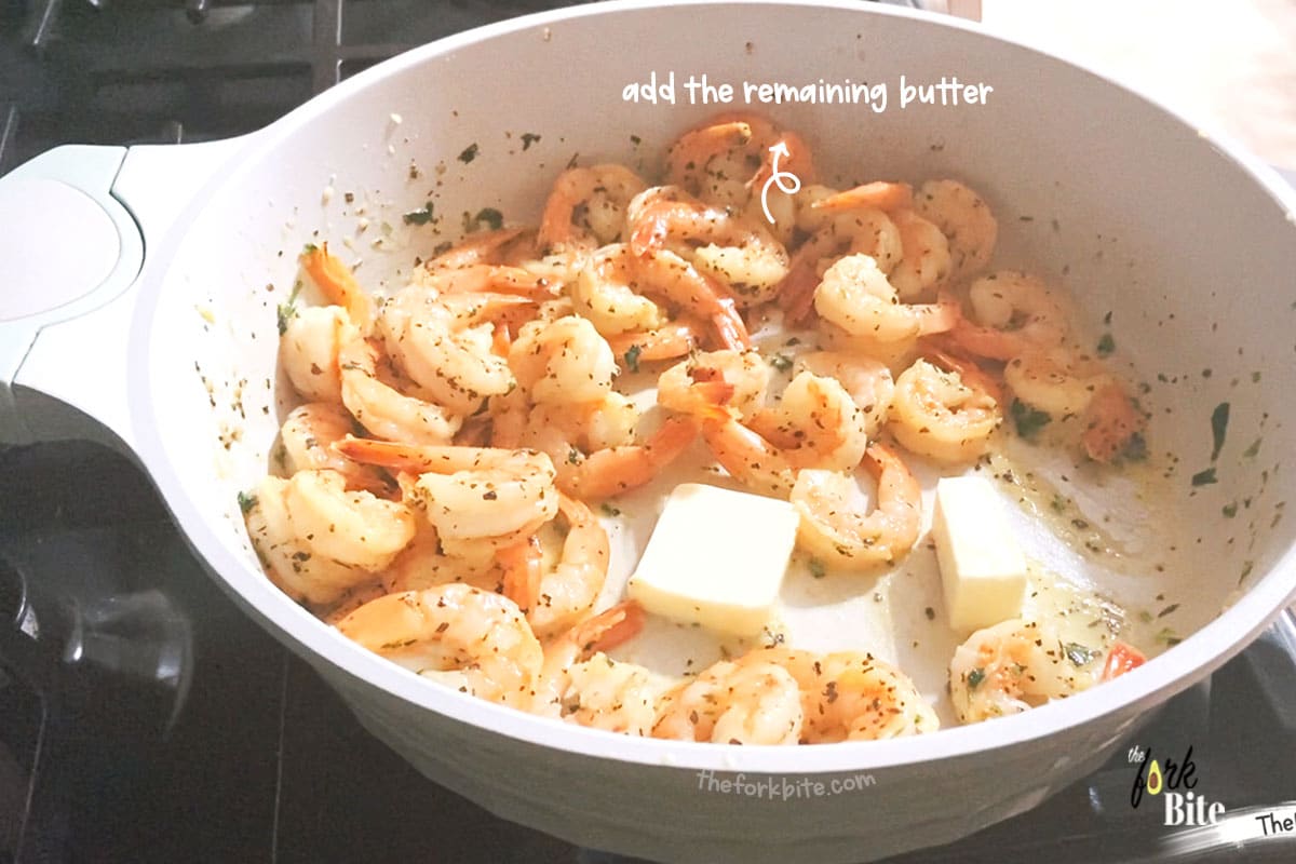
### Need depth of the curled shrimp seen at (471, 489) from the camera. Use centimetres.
It's roughly 38.4 cm from the lens.

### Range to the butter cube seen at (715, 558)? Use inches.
About 16.0 in from the camera.

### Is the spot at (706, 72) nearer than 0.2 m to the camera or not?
no

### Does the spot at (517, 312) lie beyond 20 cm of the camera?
yes

